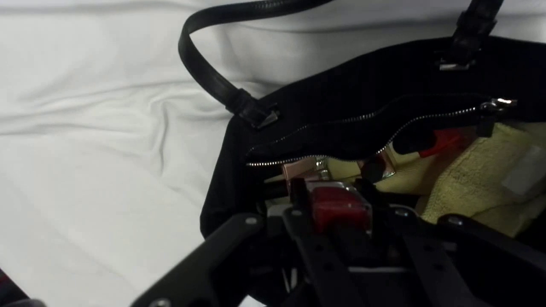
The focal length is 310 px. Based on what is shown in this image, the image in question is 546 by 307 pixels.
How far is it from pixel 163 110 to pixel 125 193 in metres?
0.136

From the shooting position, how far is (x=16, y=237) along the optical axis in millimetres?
464

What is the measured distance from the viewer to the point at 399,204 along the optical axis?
294 mm

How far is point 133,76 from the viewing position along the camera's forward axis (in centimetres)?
32.8

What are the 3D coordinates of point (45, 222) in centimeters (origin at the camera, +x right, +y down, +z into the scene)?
(-32.5, 9.5, 44.5)

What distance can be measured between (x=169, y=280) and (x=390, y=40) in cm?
26.7

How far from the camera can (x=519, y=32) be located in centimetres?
26.1

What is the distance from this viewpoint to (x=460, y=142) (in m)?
0.261

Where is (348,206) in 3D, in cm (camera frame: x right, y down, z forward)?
(3.3, 2.2, 13.8)

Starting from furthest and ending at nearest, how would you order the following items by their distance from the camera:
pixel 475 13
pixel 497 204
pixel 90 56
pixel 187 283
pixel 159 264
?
pixel 159 264
pixel 90 56
pixel 497 204
pixel 475 13
pixel 187 283

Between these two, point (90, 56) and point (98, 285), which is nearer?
point (90, 56)

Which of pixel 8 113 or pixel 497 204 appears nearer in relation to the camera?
pixel 497 204

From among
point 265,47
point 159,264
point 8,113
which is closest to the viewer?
point 265,47

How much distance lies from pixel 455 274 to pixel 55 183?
1.536ft

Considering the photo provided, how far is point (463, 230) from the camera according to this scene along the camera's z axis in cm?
11.3

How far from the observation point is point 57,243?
0.462 meters

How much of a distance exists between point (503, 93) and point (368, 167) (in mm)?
110

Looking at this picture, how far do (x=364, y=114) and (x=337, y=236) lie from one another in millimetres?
126

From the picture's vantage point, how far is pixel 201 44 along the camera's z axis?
30.3 cm

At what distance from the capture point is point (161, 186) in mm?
388

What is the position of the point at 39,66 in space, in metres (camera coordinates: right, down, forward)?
(-0.257, -0.098, 0.343)

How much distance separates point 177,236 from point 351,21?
1.112 feet

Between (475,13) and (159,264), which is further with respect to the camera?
(159,264)
